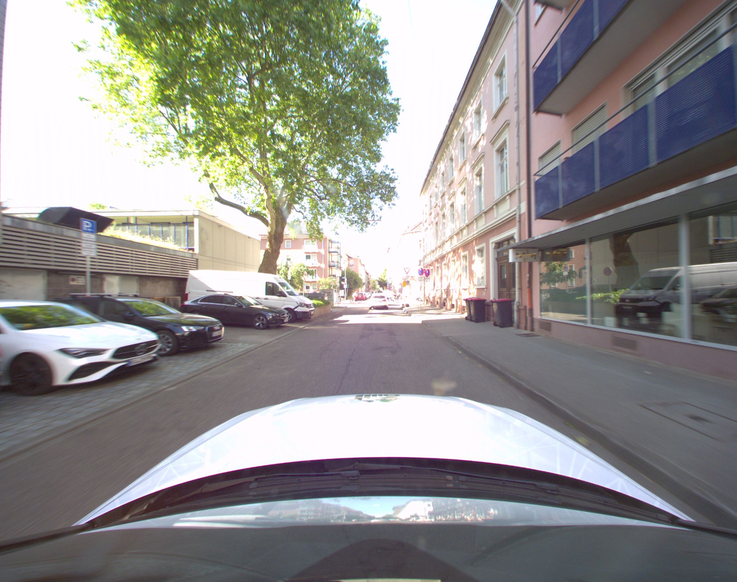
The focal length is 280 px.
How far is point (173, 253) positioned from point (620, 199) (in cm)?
2054

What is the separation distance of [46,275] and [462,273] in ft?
63.7

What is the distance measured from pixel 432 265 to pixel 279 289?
14842 mm

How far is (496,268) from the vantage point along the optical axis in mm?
12233

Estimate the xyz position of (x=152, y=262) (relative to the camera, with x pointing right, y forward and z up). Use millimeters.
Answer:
(-12298, 15324, 1492)

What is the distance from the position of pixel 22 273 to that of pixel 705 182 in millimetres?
18763

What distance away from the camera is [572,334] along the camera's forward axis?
7.18 metres

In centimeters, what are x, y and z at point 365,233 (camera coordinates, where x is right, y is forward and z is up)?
(-83, 2783, 558)

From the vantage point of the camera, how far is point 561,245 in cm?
837

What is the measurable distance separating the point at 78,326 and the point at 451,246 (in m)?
17.8

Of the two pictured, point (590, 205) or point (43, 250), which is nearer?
point (590, 205)

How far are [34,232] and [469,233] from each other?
1849 centimetres

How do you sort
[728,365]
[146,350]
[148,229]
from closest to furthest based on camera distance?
[728,365], [146,350], [148,229]

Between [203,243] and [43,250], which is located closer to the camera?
[43,250]

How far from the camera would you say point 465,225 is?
51.2 feet

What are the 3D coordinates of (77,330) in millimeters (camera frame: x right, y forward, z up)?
(-5199, 4844, -704)

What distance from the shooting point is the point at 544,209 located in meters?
6.71

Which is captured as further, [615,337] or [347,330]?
[347,330]

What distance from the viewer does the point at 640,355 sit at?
17.5 feet

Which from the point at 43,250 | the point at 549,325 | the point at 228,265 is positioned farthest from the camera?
the point at 228,265

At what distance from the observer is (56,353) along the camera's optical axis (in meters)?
4.30

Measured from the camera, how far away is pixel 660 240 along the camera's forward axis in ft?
71.3

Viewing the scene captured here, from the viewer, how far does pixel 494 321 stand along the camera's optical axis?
10784mm
